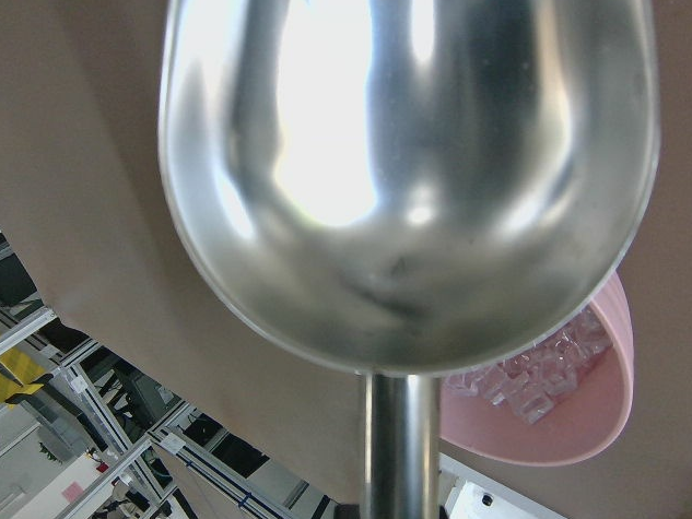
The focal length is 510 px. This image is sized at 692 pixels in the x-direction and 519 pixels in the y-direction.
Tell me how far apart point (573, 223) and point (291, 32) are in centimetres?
8.7

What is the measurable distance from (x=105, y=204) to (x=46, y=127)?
0.421 ft

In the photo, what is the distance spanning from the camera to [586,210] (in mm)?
130

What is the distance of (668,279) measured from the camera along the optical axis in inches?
11.68

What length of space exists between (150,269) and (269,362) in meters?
0.238

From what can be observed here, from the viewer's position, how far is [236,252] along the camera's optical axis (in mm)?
129

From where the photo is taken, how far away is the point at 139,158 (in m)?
0.593

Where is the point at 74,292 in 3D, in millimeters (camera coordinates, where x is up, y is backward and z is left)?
(-71, -1089, 584)

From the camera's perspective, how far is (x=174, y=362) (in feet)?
3.156

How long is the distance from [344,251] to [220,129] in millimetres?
45

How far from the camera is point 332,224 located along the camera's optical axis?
128 millimetres

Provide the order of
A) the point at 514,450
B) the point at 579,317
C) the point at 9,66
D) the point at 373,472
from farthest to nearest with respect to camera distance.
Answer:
1. the point at 9,66
2. the point at 514,450
3. the point at 579,317
4. the point at 373,472

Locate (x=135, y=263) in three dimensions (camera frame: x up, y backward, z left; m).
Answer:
(-0.007, -0.792, 0.330)

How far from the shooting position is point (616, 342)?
0.741 feet

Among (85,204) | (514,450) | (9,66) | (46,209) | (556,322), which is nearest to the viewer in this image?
(556,322)

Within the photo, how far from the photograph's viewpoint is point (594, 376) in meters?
0.311

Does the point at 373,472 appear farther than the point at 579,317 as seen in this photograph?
No

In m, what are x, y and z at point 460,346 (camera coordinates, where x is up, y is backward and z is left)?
(-0.021, -0.121, -0.027)

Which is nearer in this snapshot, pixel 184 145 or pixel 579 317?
pixel 184 145

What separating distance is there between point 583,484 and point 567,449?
0.656 feet

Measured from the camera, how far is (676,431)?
14.06 inches

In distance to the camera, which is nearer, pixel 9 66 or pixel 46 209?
pixel 9 66

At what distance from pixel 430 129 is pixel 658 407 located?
1.084 feet
